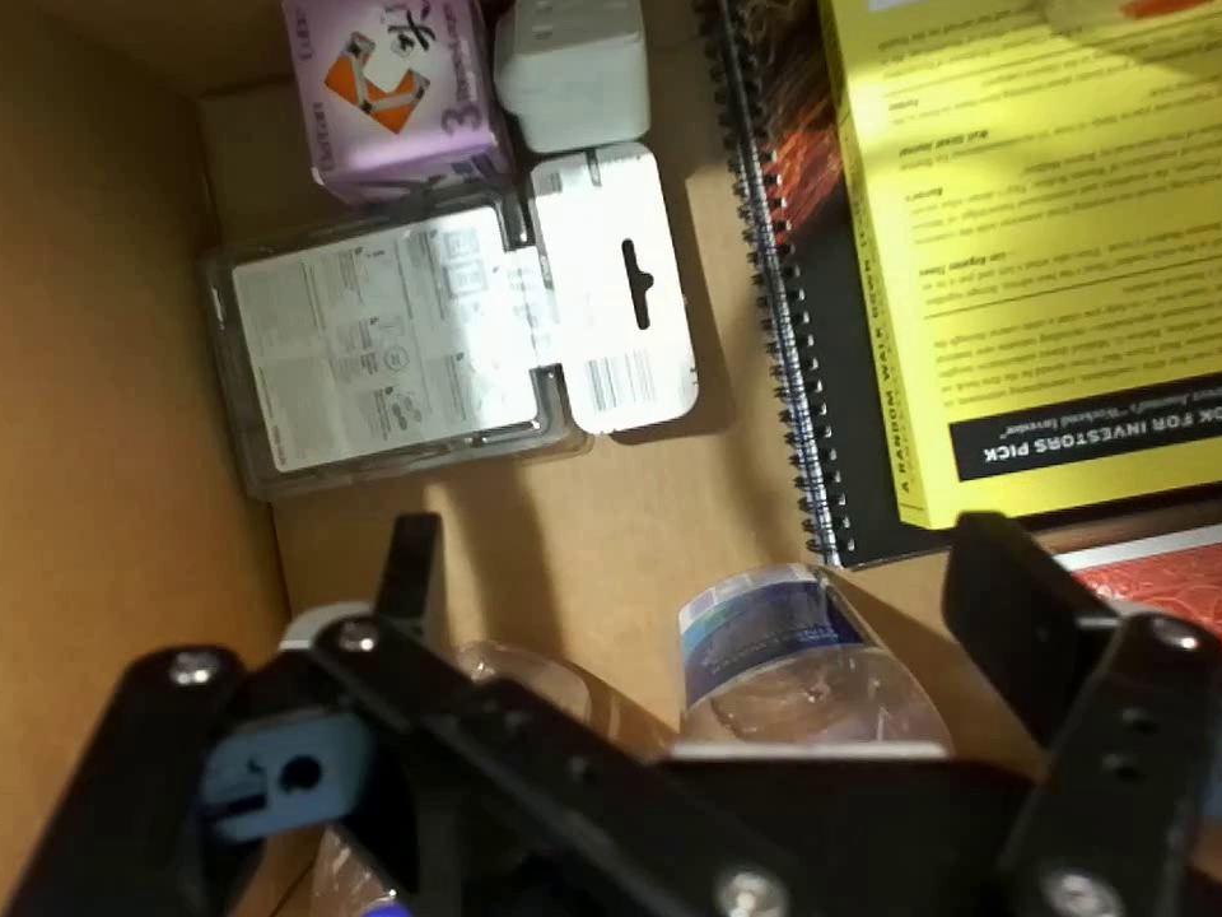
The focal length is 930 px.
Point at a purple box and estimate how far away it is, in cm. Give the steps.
Pixel: (405, 131)
Edges: (303, 107), (487, 72)
Size in pixels = sqrt((487 - 303)**2 + (107 - 72)**2) = 187 px
Physical size ~ 6.0 cm
Distance from the camera = focal length * physical size / size in pixels = 930 * 6.0 / 187 = 29.8 cm
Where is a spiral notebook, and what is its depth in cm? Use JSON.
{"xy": [768, 65], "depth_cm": 32.7}
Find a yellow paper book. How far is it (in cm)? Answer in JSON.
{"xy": [1090, 161], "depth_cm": 28.9}
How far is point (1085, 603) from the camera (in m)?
0.13
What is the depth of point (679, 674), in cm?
35.1
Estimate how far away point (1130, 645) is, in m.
0.12
